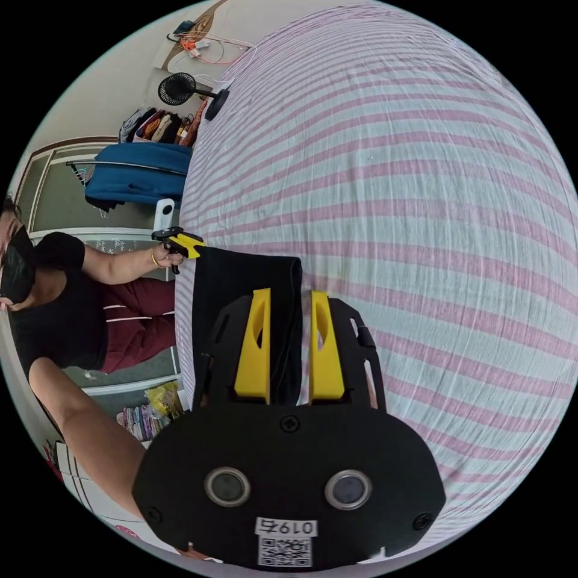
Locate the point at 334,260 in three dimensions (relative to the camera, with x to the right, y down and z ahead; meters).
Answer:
(0.054, -0.041, 0.201)

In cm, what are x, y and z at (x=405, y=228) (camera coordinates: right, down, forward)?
(11.3, -6.4, 13.7)

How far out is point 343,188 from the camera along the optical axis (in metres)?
0.180

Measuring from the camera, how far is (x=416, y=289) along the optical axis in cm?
13.5

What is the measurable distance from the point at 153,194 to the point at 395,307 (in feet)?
4.491

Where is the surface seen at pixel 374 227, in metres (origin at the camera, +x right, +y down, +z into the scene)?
(0.090, -0.070, 0.161)

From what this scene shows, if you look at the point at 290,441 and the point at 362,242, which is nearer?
the point at 290,441

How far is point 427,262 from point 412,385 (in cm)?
12.7

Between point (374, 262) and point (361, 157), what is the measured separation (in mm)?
132

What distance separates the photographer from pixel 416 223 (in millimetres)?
128

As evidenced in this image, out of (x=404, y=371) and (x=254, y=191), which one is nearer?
(x=404, y=371)

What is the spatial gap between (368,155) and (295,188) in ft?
0.399

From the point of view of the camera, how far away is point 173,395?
5.178 feet

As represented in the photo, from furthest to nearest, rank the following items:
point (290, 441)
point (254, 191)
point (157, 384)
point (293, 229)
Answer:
point (157, 384)
point (254, 191)
point (293, 229)
point (290, 441)

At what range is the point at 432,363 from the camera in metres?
0.123

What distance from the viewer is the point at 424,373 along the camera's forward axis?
0.128m

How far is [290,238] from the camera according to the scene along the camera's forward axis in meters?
0.244

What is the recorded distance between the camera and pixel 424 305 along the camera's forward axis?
13.1 cm

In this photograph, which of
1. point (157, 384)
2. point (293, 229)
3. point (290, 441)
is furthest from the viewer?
point (157, 384)

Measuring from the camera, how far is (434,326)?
0.407 feet

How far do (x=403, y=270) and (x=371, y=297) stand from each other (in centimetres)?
4.5

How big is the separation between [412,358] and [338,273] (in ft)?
0.421

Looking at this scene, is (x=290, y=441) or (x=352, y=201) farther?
(x=352, y=201)
